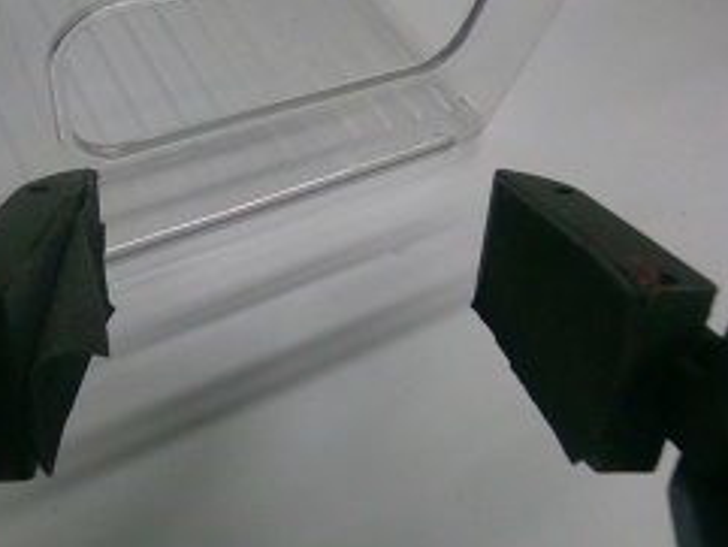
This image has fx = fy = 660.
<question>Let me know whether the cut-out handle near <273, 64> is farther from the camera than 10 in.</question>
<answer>No</answer>
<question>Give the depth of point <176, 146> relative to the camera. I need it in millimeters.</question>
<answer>About 164 mm from the camera.</answer>
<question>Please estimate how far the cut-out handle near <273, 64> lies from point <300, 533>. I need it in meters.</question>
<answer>Estimated: 0.128 m.</answer>
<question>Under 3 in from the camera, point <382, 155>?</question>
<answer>No</answer>
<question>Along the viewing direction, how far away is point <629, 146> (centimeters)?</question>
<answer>About 21.3 cm from the camera.</answer>
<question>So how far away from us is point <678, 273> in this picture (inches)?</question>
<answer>About 3.3 in from the camera.</answer>
